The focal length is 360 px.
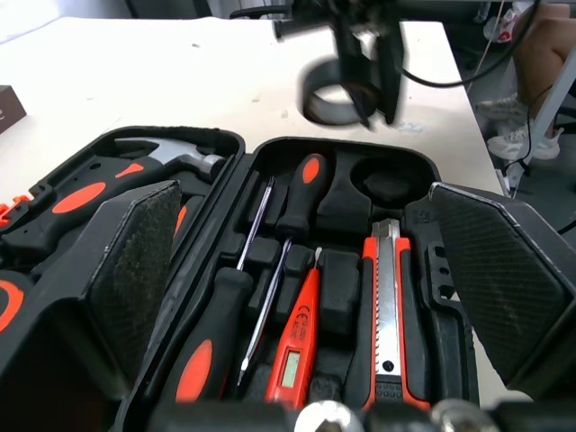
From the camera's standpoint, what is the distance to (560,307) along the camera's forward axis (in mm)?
56

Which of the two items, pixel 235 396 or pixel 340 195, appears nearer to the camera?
pixel 235 396

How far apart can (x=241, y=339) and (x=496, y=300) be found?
5.40 inches

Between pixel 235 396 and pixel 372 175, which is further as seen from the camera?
pixel 372 175

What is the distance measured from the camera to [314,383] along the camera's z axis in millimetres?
164

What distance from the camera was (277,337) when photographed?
18.6 cm

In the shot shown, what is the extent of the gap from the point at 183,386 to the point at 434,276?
13.1 centimetres

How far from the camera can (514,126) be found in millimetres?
1419

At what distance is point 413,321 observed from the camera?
176 mm

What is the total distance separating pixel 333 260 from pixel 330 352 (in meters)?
0.050

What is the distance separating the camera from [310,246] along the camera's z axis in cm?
23.1

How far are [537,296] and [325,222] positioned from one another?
0.171 meters

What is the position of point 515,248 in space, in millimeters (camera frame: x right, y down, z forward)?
(42, 6, 66)

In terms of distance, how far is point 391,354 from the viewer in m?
0.165

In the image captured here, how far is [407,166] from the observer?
26.5cm

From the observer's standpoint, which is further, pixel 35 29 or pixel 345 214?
pixel 35 29

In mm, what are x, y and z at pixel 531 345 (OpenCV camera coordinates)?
(43, 22, 62)
